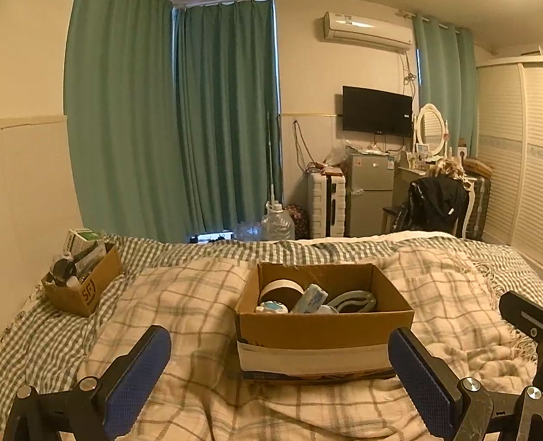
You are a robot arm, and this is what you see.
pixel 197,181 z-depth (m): 2.46
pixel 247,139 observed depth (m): 2.39
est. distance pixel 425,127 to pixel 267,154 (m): 1.62
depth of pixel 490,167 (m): 2.07
